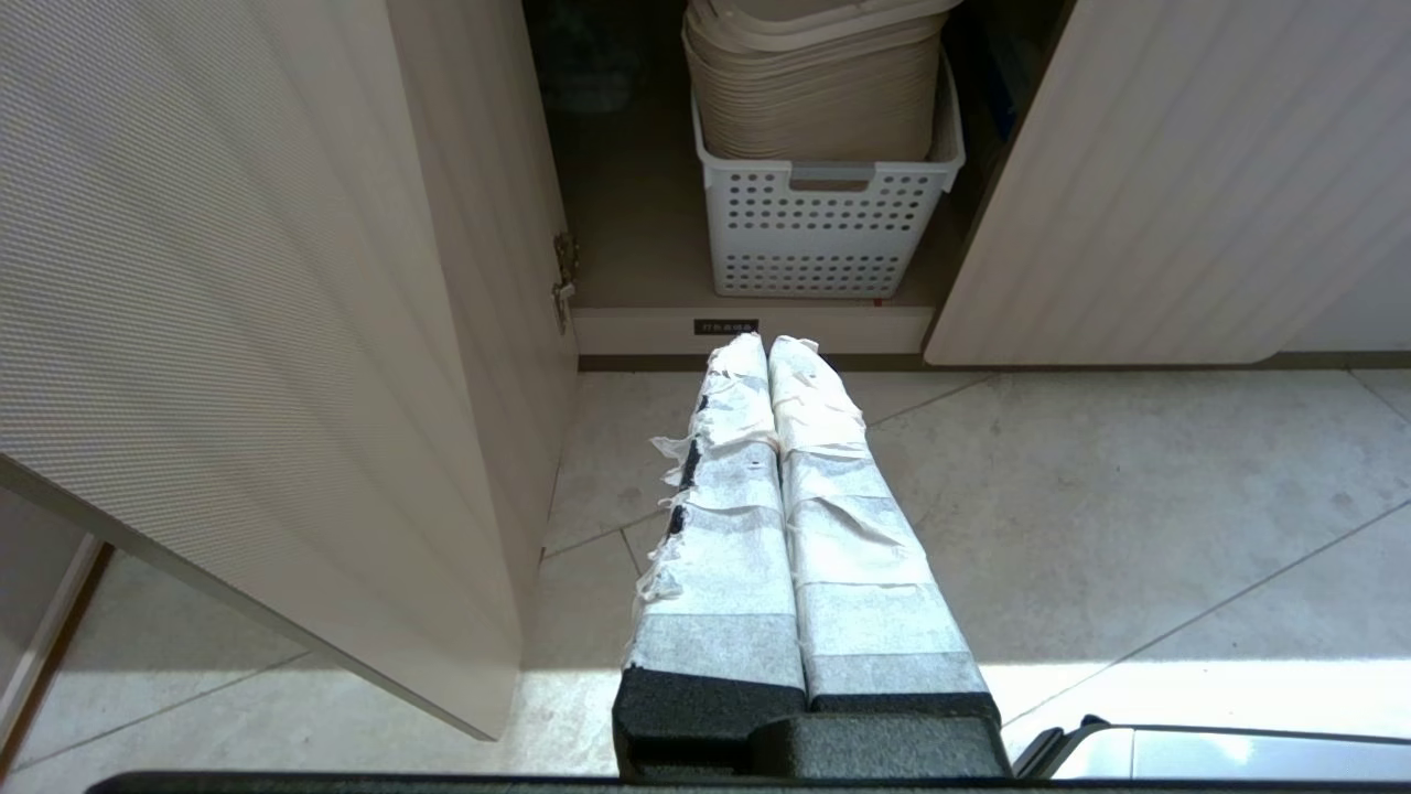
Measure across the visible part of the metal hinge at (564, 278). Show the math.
Actual size ≈ 10.7 cm
Opposite edges: (562, 333), (566, 232)
Apparent size = √((566 − 562)² + (333 − 232)²) = 101 px
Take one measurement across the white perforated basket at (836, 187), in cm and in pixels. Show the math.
Actual size ≈ 24.6 cm
Opposite edges: (706, 205), (956, 172)
Apparent size = √((956 − 706)² + (205 − 172)²) = 252 px
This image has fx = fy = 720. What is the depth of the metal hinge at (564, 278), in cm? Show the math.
Distance = focal length × actual size ÷ apparent size = 720 × 10.7 ÷ 101 = 76.3 cm
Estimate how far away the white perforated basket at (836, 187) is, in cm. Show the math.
Distance = focal length × actual size ÷ apparent size = 720 × 24.6 ÷ 252 = 70.3 cm
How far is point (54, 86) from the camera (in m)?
0.17
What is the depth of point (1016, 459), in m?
0.83
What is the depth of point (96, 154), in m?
0.18
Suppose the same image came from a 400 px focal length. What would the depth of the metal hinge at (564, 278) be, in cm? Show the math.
Distance = focal length × actual size ÷ apparent size = 400 × 10.7 ÷ 101 = 42.4 cm
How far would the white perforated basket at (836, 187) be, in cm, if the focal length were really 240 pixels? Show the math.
Distance = focal length × actual size ÷ apparent size = 240 × 24.6 ÷ 252 = 23.4 cm
